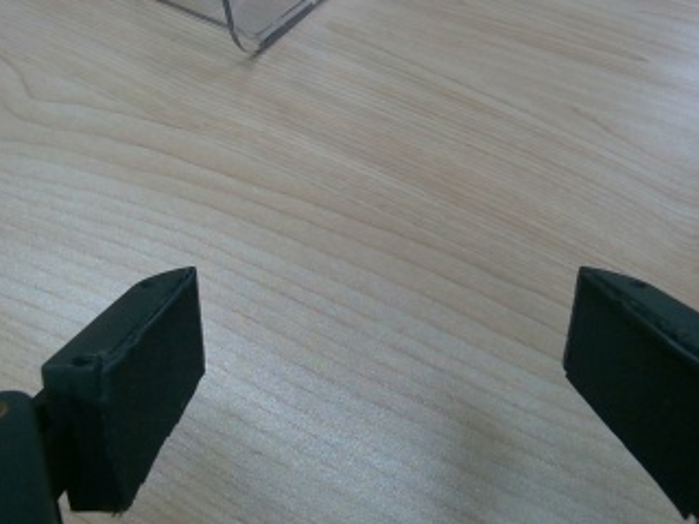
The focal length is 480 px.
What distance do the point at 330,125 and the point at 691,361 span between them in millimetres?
144

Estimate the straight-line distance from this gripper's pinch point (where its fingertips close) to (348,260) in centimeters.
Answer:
3.9

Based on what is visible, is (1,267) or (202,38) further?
(202,38)

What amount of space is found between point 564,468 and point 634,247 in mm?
83

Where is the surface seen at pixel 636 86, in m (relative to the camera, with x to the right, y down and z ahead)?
(0.130, -0.079, 0.214)

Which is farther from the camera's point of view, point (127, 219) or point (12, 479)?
point (127, 219)

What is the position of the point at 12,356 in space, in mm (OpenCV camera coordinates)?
(-90, 25, 123)

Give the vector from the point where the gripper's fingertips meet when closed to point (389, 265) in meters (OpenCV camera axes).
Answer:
(0.005, -0.008, 0.037)

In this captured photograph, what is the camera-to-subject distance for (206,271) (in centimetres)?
14.2

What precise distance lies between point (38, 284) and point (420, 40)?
7.26 inches

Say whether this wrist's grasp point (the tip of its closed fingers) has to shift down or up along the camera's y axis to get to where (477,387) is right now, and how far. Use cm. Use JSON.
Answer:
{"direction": "down", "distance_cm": 2.6}

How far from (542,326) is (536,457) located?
0.128ft

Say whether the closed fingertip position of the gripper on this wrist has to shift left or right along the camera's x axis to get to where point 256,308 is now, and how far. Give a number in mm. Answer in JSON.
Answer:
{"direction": "left", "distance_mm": 34}

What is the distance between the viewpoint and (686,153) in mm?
192

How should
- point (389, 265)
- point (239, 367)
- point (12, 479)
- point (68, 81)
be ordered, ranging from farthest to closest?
1. point (68, 81)
2. point (389, 265)
3. point (239, 367)
4. point (12, 479)

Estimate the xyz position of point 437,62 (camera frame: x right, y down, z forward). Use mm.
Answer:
(39, -89, 211)

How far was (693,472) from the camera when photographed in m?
0.068

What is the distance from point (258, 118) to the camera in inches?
7.11

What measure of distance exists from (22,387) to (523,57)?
0.229 metres

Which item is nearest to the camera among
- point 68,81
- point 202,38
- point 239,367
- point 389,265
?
point 239,367

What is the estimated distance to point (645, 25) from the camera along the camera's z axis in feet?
0.802

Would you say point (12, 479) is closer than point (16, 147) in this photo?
Yes

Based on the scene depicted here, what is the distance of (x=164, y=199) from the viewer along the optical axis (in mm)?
156

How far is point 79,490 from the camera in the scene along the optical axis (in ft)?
0.216

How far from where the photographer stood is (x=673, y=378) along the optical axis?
0.230ft

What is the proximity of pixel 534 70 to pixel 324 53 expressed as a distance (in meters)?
0.094

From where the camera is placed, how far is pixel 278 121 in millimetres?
181
